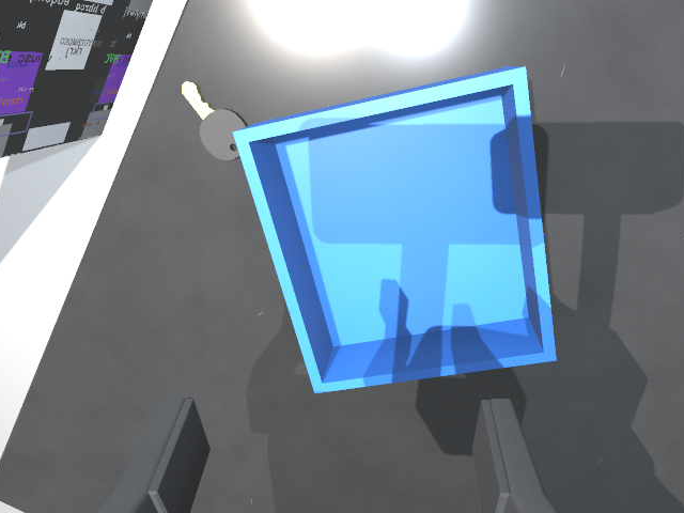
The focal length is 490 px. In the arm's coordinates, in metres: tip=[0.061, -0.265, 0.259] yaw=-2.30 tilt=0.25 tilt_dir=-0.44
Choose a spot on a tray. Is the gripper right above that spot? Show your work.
Tray: at (407, 231)
Going straight down, the gripper lands at: (384, 222)
Offset right in the image ≈ 0.012 m
Offset up in the image ≈ -0.005 m
Image right, in the arm's axes = (cos(yaw), sin(yaw)) = (cos(-2.30), sin(-2.30)) = (-0.666, -0.746)
Image up, in the arm's axes = (-sin(yaw), cos(yaw)) = (0.746, -0.666)
Move = offset right · image right + offset up · image up = 0.012 · (-0.666, -0.746) + (-0.005) · (0.746, -0.666) = (-0.012, -0.006) m
Target = tip + move = (0.061, -0.265) + (-0.012, -0.006) = (0.049, -0.271) m
Length of the move = √((-0.012)² + (-0.006)²) = 0.013 m
Lined up (within 0.02 m)? 0.013 < 0.02, so yes
